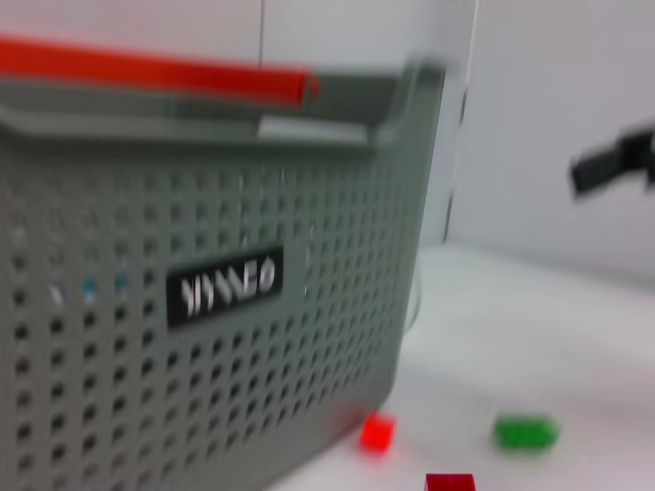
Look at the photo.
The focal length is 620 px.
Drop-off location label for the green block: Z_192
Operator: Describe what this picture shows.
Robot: A grey perforated plastic basket with a dark label stands on a white surface, with small red and green objects lying near it.
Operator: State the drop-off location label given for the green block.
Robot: Z_192
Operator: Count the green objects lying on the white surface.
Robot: There is one green object on the white surface.
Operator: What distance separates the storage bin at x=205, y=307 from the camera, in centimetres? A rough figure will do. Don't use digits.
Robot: twenty-three centimetres
